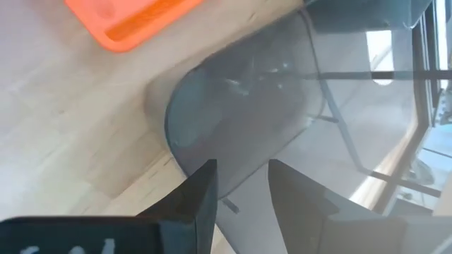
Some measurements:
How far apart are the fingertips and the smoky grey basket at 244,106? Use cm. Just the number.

11.2

